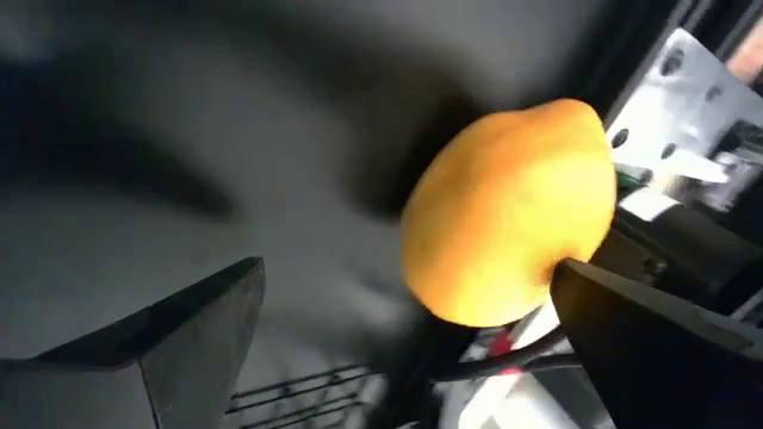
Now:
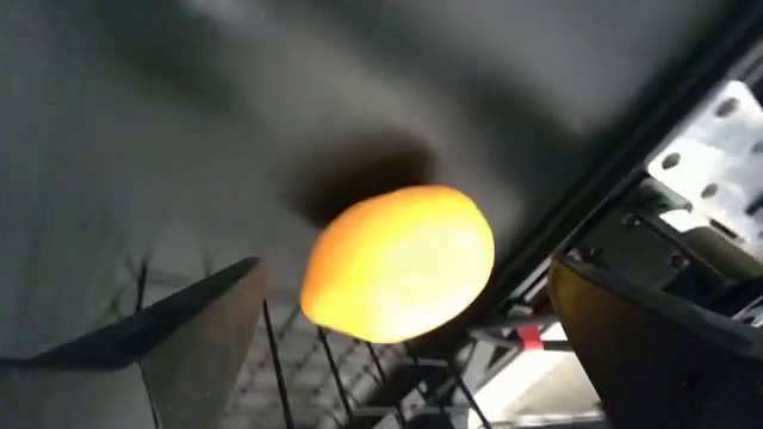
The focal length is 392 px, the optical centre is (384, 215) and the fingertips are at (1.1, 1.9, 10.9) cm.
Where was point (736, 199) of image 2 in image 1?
[698, 144]
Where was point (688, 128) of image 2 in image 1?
[634, 94]
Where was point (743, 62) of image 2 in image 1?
[679, 7]
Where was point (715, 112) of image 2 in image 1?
[661, 71]
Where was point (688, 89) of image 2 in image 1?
[621, 50]
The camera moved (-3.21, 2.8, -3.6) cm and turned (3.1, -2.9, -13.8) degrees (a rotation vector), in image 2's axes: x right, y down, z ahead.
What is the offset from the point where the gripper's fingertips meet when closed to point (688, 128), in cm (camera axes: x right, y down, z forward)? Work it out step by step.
In image 1: (634, 94)
Lens distortion: small
Corrected for the turn = (634, 94) rotated by (-3.1, 2.9, 13.8) degrees = (680, 179)
Disparity in y = 179 − 128 = 51 px
Pixels from centre = 179 − 215 = -36 px
Depth = (focal length × move down − pixels from centre × move ahead) / disparity = (392 × 2.8 − (-36) × (-3.6)) / 51 = (1097.6 − 129.6) / 51 = 968 / 51 = 19.0 cm
Right of the camera ≈ 15.0 cm
Down from the camera ≈ -4.3 cm
Offset = (right, down, depth) − fingertips = (15.0, -4.3, 19.0) − (1.1, 1.9, 10.9) = (13.9, -6.2, 8.1) cm
Between the fingers? no
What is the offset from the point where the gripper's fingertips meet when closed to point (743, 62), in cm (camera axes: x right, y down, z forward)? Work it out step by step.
In image 1: (679, 7)
Lens distortion: small
Corrected for the turn = (679, 7) rotated by (-3.1, 2.9, 13.8) degrees = (744, 104)
Disparity in y = 104 − 62 = 42 px
Pixels from centre = 104 − 215 = -111 px
Depth = (focal length × move down − pixels from centre × move ahead) / disparity = (392 × 2.8 − (-111) × (-3.6)) / 42 = (1097.6 − 399.6) / 42 = 698 / 42 = 16.6 cm
Right of the camera ≈ 15.4 cm
Down from the camera ≈ -6.6 cm
Offset = (right, down, depth) − fingertips = (15.4, -6.6, 16.6) − (1.1, 1.9, 10.9) = (14.3, -8.5, 5.7) cm
Between the fingers? no
